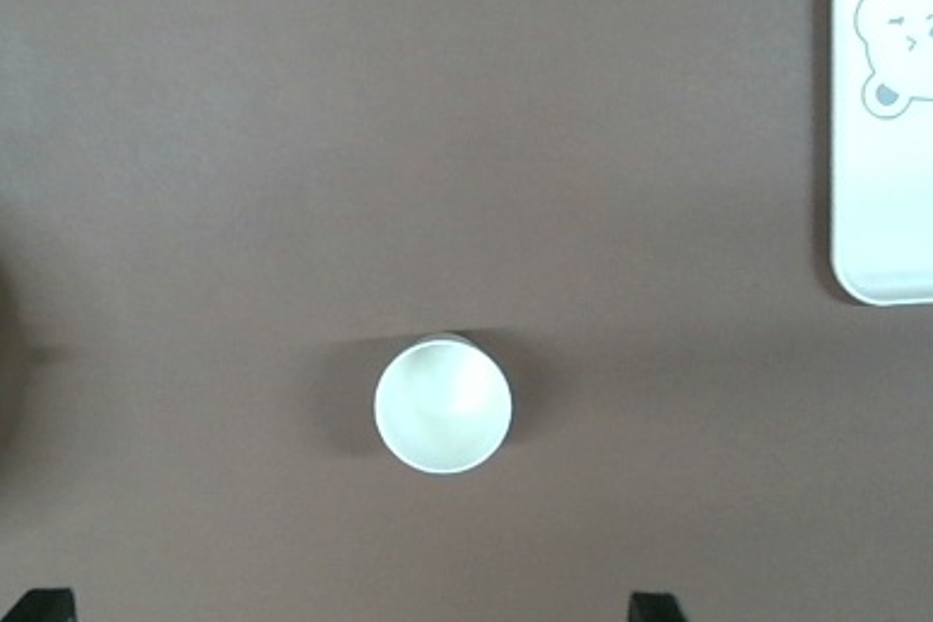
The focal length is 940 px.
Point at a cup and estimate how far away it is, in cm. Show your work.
Location: (442, 398)
Edges: (394, 455), (490, 359)
Span in pixels = sqrt((490 - 394)^2 + (455 - 359)^2) = 136 px
Actual span: about 7.9 cm
Depth = focal length * actual span / span in pixels = 940 * 7.9 / 136 = 54.6 cm
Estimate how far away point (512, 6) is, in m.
0.580
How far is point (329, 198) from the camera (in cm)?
59.7
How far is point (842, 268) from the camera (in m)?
0.591
